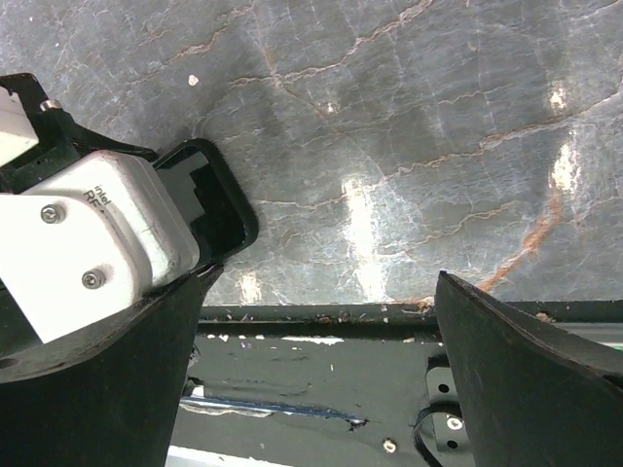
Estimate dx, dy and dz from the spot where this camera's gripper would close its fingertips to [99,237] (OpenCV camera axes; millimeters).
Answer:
(-58, -17, -38)

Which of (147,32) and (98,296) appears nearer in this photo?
(98,296)

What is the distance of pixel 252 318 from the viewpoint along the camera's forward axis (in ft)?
0.980

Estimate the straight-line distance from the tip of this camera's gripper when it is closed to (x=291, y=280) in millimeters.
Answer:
123

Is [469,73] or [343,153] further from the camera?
[343,153]

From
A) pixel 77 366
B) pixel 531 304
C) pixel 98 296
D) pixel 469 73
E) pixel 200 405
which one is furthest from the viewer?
pixel 200 405

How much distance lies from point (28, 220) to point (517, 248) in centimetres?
20.2

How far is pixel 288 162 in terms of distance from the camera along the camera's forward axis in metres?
0.244

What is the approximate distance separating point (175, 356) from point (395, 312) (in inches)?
6.14

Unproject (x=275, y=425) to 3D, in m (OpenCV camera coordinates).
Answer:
(-0.027, 0.144, 0.314)

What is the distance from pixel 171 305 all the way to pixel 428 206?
145 mm

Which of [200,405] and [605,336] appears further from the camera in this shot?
[200,405]

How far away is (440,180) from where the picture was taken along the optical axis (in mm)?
212

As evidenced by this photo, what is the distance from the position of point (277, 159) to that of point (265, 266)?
0.072 m

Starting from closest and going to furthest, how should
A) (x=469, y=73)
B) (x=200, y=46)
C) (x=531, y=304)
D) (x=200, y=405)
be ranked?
(x=469, y=73) < (x=531, y=304) < (x=200, y=46) < (x=200, y=405)

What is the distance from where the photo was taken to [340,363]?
275 mm

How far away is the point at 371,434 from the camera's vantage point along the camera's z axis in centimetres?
27.8

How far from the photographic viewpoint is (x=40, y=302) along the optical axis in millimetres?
113

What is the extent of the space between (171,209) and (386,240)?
5.27 inches

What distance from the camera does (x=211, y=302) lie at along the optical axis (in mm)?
307

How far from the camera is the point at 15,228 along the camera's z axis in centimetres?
11.0

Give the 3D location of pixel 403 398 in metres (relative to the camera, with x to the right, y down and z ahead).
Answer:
(0.058, 0.103, 0.260)

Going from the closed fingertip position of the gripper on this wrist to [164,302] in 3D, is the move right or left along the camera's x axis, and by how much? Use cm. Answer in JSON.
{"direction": "left", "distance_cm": 4.3}

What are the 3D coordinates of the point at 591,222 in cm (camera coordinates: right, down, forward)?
(13.0, -0.5, 19.0)

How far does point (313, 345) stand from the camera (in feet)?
0.916

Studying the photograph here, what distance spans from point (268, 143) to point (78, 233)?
0.149 m

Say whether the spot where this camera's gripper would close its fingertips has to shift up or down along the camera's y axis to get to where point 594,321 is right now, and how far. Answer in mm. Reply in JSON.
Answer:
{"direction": "down", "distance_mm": 26}
